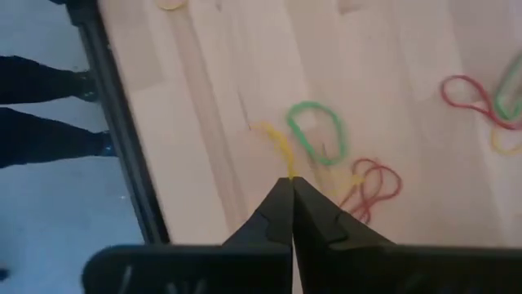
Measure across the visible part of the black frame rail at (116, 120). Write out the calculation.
Actual size ≈ 2.5 cm
Edges: (107, 124), (131, 116)
Size in pixels = √((131 − 107)² + (124 − 116)²) = 25 px
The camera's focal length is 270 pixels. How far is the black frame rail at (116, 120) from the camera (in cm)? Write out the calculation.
Depth = focal length × actual size / size in pixels = 270 × 2.5 / 25 = 27.0 cm
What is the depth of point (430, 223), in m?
0.26
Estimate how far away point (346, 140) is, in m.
0.26
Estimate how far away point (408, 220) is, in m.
0.26
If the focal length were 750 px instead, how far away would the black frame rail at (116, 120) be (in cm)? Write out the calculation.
Depth = focal length × actual size / size in pixels = 750 × 2.5 / 25 = 75.0 cm
